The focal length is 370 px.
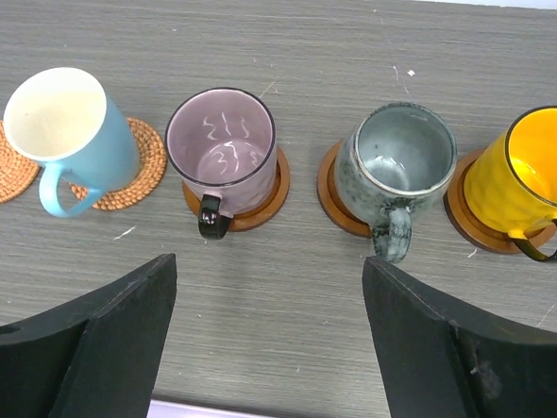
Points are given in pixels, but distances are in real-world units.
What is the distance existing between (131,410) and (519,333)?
9.9 centimetres

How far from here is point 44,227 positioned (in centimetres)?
37.4

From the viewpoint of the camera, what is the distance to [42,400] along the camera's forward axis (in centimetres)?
6.3

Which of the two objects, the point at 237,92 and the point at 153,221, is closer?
the point at 237,92

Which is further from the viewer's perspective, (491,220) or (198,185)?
(491,220)

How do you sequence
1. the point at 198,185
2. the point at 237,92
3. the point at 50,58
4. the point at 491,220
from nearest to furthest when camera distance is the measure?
the point at 198,185
the point at 237,92
the point at 491,220
the point at 50,58

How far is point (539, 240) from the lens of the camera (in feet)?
1.141

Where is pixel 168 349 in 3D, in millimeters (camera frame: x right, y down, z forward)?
(-101, 129, 334)

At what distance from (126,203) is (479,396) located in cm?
36.6

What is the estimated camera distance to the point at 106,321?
0.287ft

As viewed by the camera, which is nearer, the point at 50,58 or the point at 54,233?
the point at 54,233

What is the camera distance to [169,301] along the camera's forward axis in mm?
139

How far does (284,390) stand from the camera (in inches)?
12.62

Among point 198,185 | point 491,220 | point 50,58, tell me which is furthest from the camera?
point 50,58

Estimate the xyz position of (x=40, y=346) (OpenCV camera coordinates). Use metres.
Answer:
(-0.042, 0.024, 0.063)

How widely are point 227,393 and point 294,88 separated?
321mm

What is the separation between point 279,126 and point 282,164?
51 millimetres

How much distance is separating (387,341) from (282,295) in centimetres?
23.5

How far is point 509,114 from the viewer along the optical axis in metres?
0.402

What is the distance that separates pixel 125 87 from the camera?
0.427m

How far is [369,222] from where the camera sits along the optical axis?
32.3 cm

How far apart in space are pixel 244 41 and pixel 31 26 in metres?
0.270

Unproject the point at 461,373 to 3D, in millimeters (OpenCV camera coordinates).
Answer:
(36, 32, 71)
